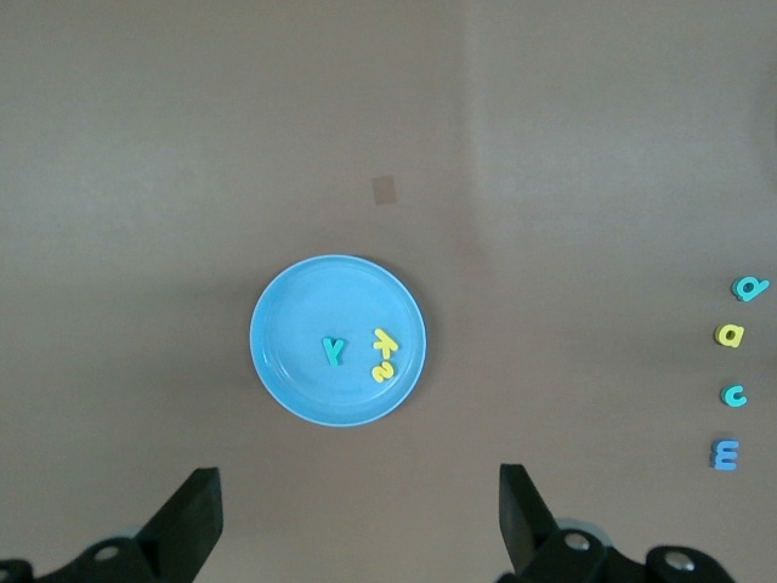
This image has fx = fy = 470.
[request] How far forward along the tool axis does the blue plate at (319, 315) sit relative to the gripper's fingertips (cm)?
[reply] roughly 37.8 cm
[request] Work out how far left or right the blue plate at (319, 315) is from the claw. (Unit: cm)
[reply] 7.3 cm left
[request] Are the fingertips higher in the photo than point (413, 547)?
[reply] yes
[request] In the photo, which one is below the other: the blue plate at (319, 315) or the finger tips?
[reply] the finger tips
